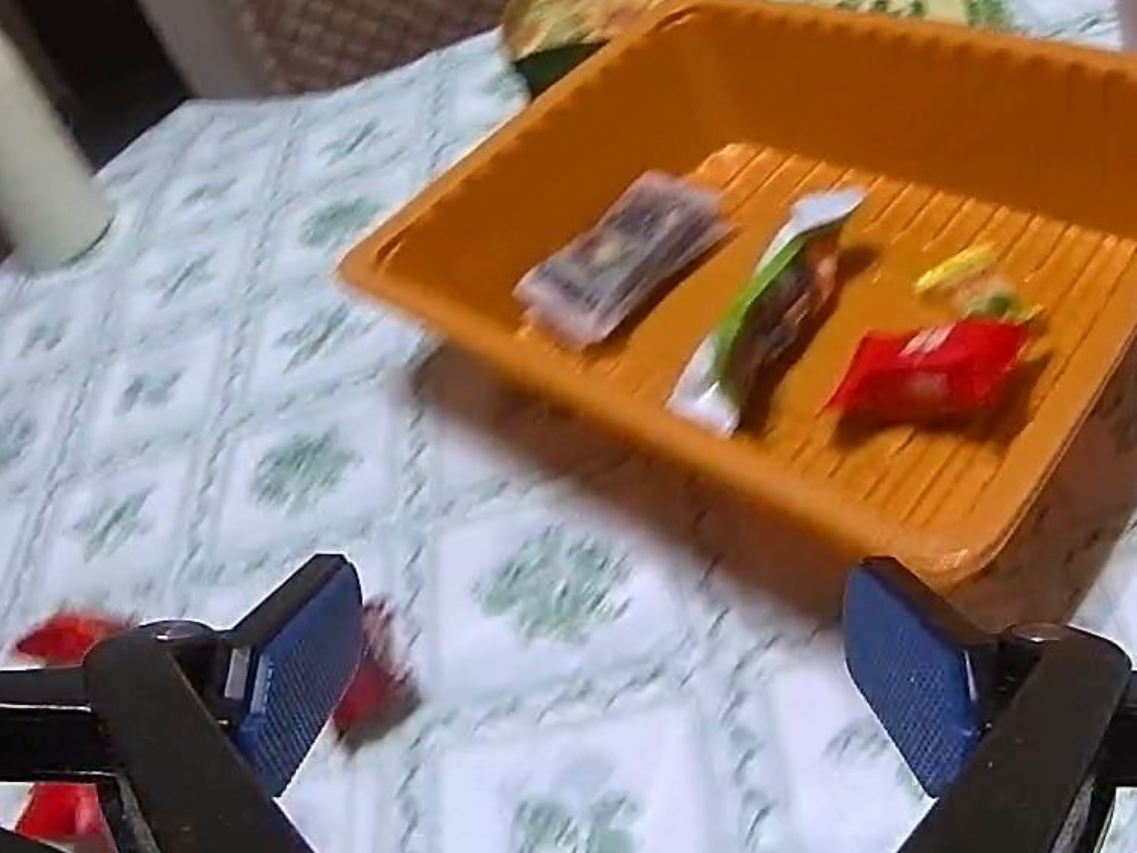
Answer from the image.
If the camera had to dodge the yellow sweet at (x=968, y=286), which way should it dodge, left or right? left
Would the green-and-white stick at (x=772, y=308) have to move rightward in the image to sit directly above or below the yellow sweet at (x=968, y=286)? yes
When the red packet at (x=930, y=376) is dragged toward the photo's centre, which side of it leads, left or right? left
